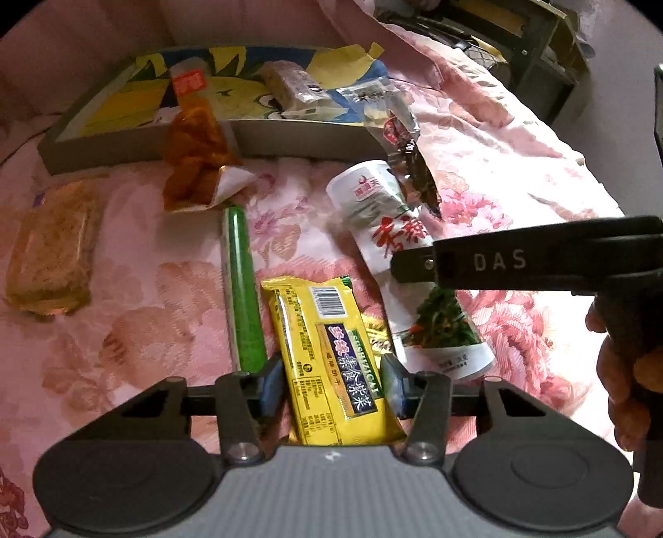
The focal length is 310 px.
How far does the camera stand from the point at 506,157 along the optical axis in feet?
1.103

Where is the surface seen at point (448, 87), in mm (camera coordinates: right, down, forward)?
(164, -287, 351)

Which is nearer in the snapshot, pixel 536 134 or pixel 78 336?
pixel 78 336

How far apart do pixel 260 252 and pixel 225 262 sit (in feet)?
0.080

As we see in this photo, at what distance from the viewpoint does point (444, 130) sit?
1.048 ft

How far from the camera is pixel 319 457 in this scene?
0.191 ft

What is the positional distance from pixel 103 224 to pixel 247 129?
5.06 inches

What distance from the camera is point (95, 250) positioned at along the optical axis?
164 millimetres

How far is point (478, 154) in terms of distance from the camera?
31.9 cm

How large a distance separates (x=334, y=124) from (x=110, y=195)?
18.5 cm

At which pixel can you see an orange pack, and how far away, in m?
(194, 153), 0.182 m

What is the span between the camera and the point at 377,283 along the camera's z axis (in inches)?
7.96

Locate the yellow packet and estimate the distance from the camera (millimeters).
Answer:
(331, 360), 150 millimeters

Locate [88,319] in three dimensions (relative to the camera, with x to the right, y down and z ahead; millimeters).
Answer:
(-149, 20, 142)

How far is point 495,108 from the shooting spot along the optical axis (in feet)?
1.077

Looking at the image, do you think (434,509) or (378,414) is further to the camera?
(378,414)

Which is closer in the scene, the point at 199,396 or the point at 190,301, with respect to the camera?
the point at 199,396

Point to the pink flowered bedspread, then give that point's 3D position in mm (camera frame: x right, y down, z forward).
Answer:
[136, 289], at (-120, 1, 160)

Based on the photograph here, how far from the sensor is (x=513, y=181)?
0.317 metres

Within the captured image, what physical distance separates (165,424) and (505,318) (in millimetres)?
230

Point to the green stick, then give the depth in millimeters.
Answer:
[244, 289], 167 millimeters
